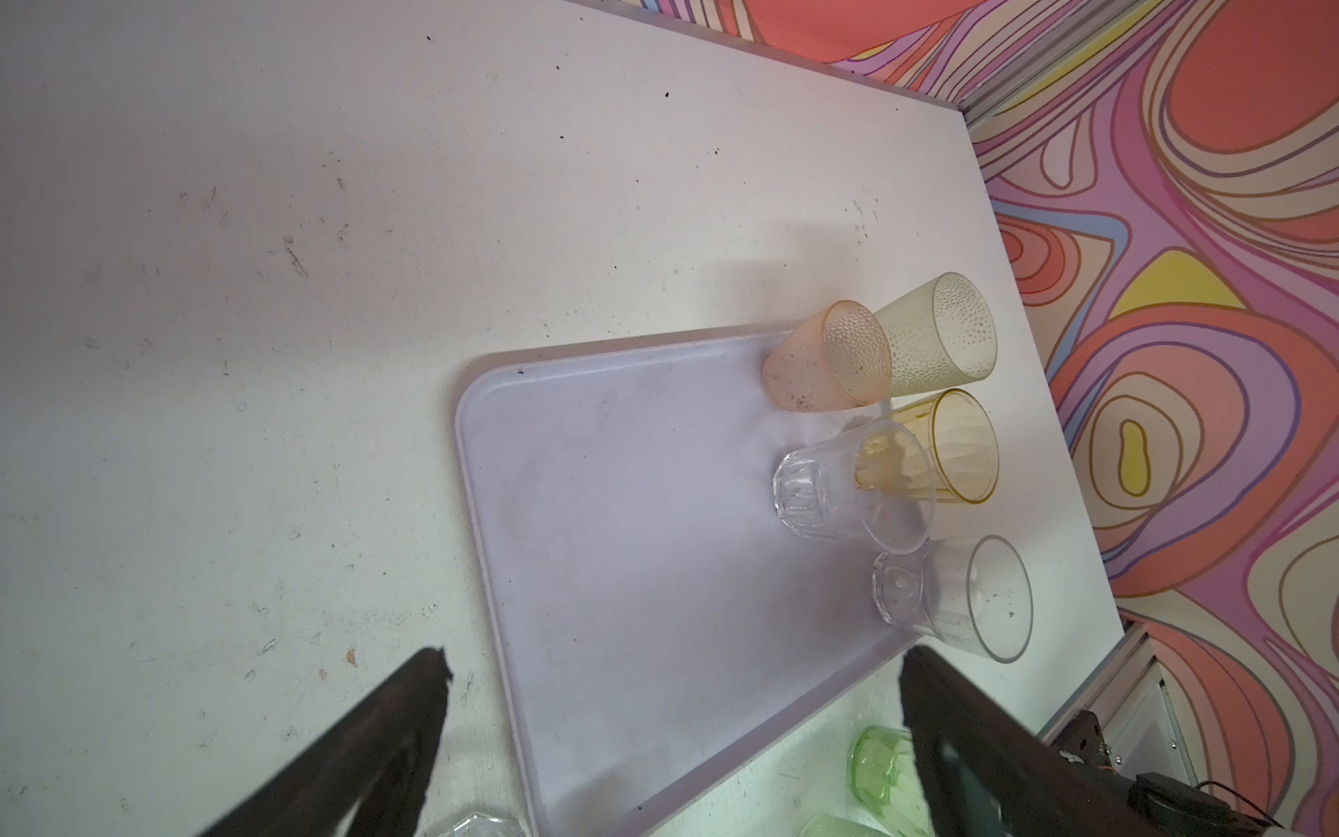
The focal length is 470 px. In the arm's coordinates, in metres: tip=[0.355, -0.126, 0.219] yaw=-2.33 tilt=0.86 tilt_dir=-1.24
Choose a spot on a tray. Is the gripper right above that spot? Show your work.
Tray: pixel (685, 629)
Where the gripper would land: (499, 599)
Error right in the image ≈ 0.123 m
Error up in the image ≈ -0.024 m
Image right, in the arm's axes = (cos(yaw), sin(yaw)) = (cos(-2.33), sin(-2.33)) = (-0.688, -0.725)
Image up, in the arm's axes = (-sin(yaw), cos(yaw)) = (0.725, -0.688)
Move = error right × image right + error up × image up = 0.123 × (-0.688, -0.725) + (-0.024) × (0.725, -0.688) = (-0.102, -0.073) m
Goal = tip + move = (0.355, -0.126) + (-0.102, -0.073) = (0.253, -0.199) m
Length of the move = √((-0.102)² + (-0.073)²) = 0.125 m
Lined up (within 0.02 m)? 0.125 ≥ 0.02, so no
